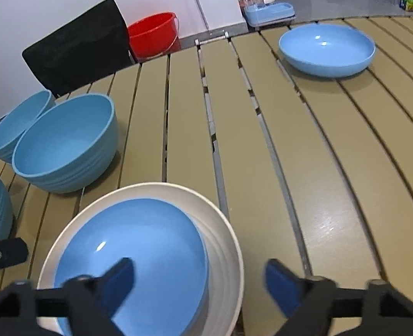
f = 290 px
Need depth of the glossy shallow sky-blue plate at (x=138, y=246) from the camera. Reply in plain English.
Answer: Estimated at 24.8cm.
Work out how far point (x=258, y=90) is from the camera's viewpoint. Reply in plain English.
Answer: I'd say 37.2cm.
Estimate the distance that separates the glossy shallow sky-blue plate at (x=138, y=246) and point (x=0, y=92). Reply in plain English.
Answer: Close to 227.3cm.
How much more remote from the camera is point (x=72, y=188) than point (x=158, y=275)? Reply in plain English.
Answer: 7.7cm farther.
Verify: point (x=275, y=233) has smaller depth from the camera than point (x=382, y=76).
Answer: Yes
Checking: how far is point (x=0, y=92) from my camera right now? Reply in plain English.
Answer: Point (x=0, y=92) sits about 176.9cm away.
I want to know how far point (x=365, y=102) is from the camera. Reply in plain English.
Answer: About 30.7cm.
